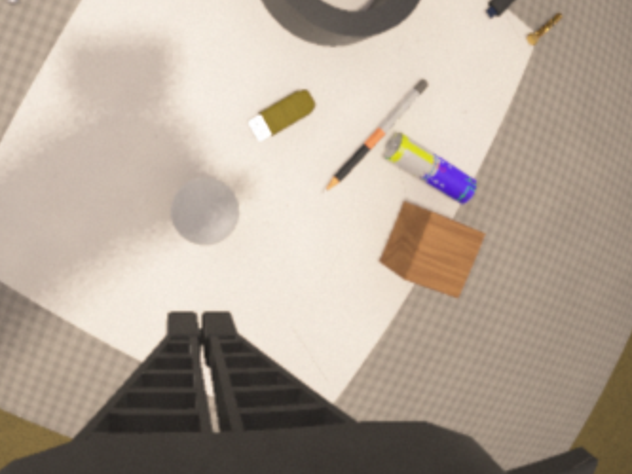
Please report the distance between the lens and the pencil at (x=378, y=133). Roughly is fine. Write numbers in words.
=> thirty-six centimetres
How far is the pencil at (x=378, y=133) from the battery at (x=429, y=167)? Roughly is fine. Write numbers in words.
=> four centimetres
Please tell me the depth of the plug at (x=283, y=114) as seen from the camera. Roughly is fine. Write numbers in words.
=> thirty-three centimetres
